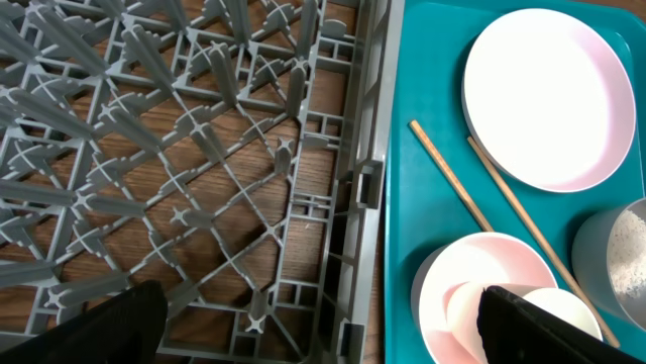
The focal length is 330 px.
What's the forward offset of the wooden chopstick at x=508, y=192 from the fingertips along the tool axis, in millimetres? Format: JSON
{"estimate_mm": 205}
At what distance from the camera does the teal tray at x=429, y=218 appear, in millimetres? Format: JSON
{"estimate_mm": 302}
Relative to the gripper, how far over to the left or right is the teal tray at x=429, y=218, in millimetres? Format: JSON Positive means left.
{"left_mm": -97}
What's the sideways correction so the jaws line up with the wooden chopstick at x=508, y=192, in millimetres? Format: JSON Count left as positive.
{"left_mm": -176}
